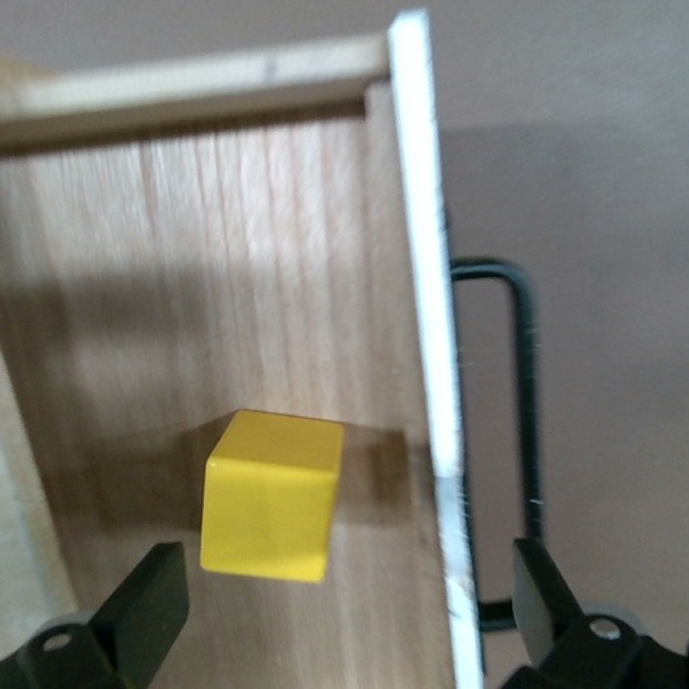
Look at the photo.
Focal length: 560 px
**Question:** In the wrist cam, what up/down offset separates the end effector's pointing axis from the yellow block?
**Answer:** Up 1.8 cm

**Question:** How far away along the pointing direction is the yellow block from the gripper fingertips?
**Answer:** 2.1 cm

**Question:** On which side, left or right, of the fingers is the yellow block?
[A] left
[B] right
**Answer:** [A] left

